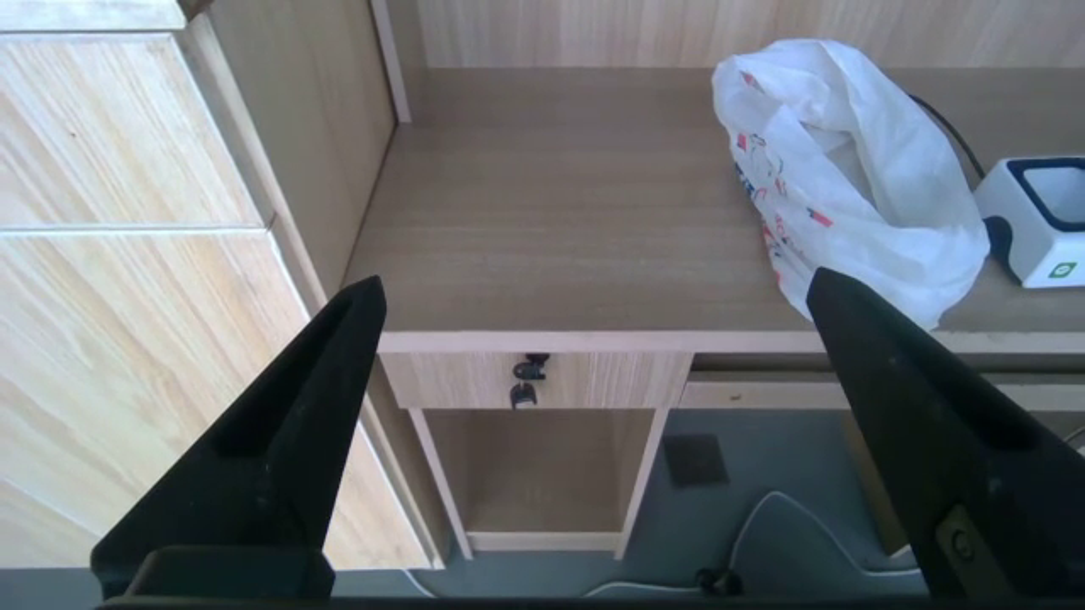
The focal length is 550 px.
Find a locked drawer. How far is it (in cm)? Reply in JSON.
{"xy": [597, 380], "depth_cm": 53.7}
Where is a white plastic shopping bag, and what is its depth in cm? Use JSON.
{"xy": [850, 195], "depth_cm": 42.2}
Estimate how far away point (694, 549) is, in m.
1.013
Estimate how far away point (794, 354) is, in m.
0.534
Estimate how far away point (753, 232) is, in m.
0.541
